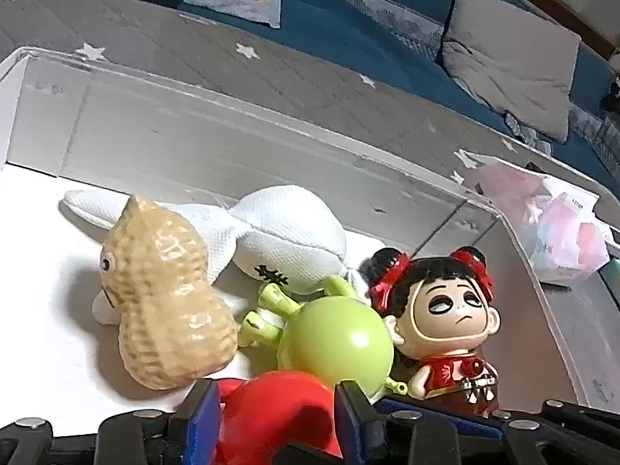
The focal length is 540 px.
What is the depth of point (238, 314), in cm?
25.4
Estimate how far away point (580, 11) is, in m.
2.407
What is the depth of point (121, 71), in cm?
22.2
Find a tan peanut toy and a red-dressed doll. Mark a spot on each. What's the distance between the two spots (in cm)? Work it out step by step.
Tan peanut toy: at (176, 330), depth ≈ 18.7 cm
Red-dressed doll: at (433, 304), depth ≈ 24.1 cm
Offset in the image plane ≈ 10.8 cm
Depth offset = 24.1 - 18.7 = 5.4 cm
Distance = sqrt(offset in the image plane^2 + depth offset^2) = sqrt(10.8^2 + 5.4^2) = 12.1 cm
